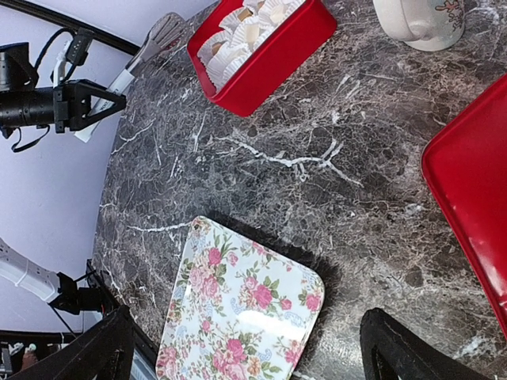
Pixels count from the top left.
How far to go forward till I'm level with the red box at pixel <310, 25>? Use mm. roughly 252 mm
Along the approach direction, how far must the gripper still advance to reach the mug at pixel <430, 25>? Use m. roughly 0.135 m
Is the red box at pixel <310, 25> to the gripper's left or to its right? right
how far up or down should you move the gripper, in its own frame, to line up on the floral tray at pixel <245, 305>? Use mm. down by 153 mm
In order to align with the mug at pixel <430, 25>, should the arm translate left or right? right
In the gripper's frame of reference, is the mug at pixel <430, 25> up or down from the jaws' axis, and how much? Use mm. up by 140 mm
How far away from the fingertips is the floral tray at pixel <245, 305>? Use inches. roughly 8.2 in
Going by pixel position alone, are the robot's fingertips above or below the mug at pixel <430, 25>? below
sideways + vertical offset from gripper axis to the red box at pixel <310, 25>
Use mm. right by 71 mm and up by 141 mm
